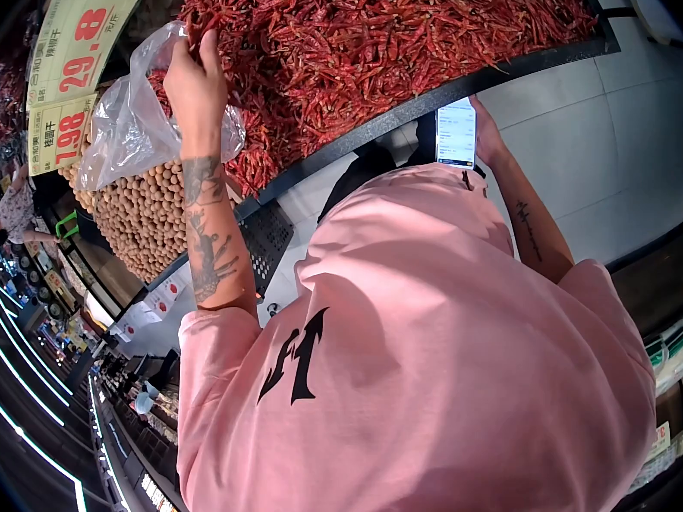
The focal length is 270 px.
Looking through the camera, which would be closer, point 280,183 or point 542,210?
point 542,210

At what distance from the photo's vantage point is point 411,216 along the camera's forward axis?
285 millimetres

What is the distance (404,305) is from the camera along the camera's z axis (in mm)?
204

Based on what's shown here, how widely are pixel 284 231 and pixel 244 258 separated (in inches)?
46.68

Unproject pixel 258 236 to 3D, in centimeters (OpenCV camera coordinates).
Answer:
(-42.3, -9.9, 129.5)

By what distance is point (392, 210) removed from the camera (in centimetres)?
30.4

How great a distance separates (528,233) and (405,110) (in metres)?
0.26

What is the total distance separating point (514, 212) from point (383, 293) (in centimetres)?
29.2

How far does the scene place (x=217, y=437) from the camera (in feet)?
0.53

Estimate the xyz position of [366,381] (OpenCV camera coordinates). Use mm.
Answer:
(16, 85, 164)

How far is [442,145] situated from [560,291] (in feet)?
1.18

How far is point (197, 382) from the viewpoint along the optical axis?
0.23m

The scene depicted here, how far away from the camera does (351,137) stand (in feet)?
1.26

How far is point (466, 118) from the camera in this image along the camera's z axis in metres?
0.39

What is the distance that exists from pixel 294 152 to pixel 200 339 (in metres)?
0.33

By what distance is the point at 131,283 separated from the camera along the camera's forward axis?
1.91 metres

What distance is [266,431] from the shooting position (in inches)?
5.93

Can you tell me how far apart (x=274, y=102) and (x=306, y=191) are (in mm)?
1230

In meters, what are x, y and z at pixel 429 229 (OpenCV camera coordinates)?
(0.091, -0.027, 0.262)
